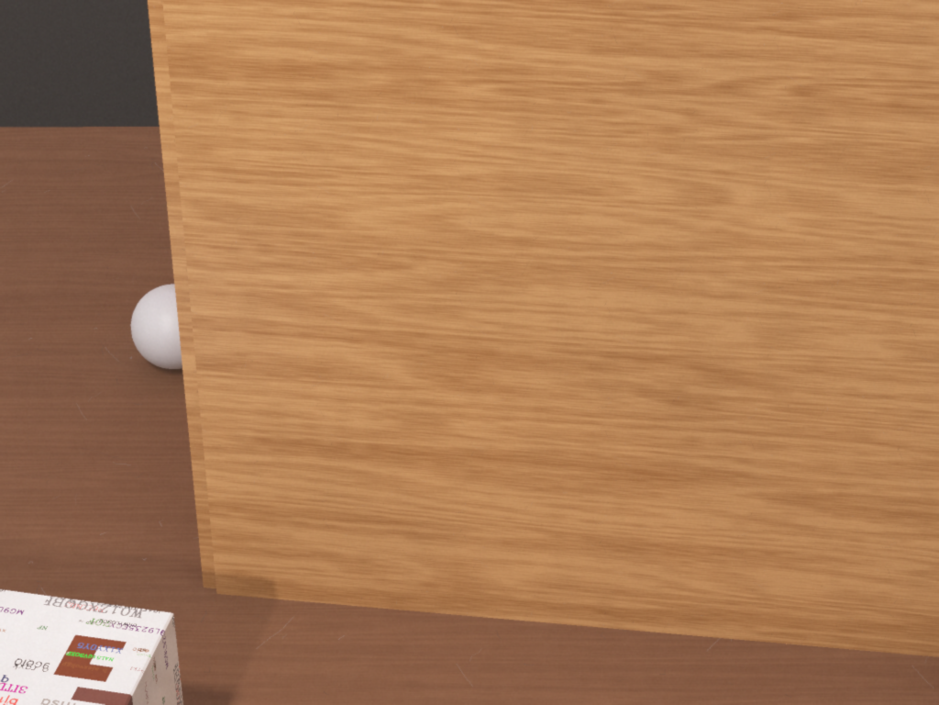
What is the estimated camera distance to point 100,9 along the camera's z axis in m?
3.118

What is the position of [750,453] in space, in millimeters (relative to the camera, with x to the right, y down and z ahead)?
(115, 41, 993)

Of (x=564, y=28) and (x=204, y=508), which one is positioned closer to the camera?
(x=564, y=28)

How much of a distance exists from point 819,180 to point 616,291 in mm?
94

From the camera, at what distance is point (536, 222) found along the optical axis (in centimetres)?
94.8

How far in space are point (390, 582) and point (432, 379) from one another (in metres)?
0.111

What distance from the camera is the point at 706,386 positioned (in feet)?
3.210

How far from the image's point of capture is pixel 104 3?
313.4 centimetres

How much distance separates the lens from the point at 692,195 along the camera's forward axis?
0.931 m

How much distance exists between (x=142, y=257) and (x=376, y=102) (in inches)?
16.48

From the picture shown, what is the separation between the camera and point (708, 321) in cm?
96.1

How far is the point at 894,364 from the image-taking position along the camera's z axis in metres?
0.959

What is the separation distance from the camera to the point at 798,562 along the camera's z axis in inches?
40.18

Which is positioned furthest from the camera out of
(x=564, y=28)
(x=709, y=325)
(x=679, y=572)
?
(x=679, y=572)

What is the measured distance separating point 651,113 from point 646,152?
1.7 cm

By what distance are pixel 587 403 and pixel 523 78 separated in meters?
0.149

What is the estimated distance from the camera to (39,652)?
935mm

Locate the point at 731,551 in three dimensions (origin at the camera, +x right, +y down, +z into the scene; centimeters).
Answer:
(11.1, 8.4, 102.3)

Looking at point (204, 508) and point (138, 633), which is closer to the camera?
point (138, 633)

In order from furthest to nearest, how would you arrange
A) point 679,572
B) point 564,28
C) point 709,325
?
point 679,572 > point 709,325 > point 564,28

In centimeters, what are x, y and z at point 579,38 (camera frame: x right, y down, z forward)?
(4.1, -11.7, 90.1)

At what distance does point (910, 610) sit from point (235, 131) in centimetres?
34.9

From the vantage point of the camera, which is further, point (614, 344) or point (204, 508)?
point (204, 508)
